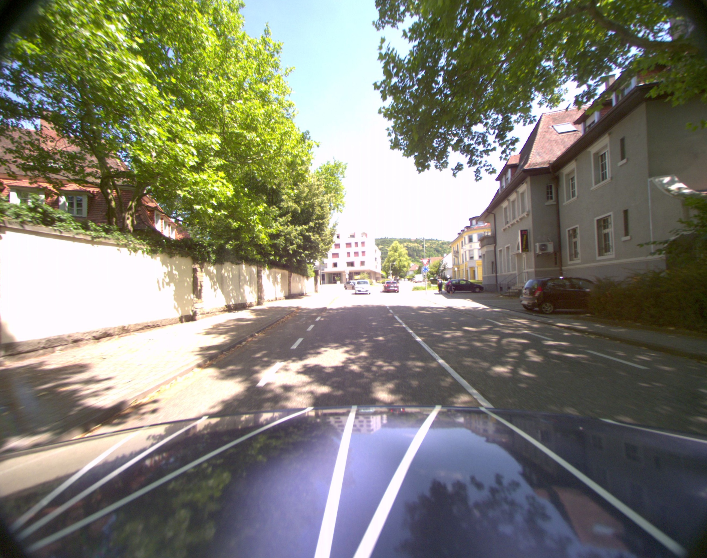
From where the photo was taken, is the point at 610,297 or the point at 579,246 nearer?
the point at 610,297

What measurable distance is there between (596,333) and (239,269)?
14213mm

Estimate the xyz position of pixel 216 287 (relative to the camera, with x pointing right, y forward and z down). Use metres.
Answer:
(-6.07, 10.88, 0.24)

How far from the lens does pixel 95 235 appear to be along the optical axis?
21.1 feet

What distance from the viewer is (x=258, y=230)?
1179 centimetres

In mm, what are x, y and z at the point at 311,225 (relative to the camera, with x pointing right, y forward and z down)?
(-3144, 18205, -4155)

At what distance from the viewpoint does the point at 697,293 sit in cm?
550

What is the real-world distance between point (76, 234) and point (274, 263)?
1171 centimetres

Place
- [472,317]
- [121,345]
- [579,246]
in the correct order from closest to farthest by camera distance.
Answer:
[121,345] < [472,317] < [579,246]

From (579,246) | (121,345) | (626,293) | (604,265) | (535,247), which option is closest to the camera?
(121,345)

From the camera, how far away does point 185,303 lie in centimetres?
904

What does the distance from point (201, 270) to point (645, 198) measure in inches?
712

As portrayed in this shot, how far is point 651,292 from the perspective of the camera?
6.51m

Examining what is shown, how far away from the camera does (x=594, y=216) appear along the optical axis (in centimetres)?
1298

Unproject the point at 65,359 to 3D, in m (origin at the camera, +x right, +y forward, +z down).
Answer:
(-6.17, 5.28, 1.65)

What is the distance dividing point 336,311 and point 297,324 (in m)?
3.80

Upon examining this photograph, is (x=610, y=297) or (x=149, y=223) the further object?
(x=149, y=223)

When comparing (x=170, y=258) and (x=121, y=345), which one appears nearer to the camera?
(x=121, y=345)

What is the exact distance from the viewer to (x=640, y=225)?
10.3 meters

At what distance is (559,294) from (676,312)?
4248 millimetres

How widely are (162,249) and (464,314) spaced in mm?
12119

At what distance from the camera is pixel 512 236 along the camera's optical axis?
793 inches

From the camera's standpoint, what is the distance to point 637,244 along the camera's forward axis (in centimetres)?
1055
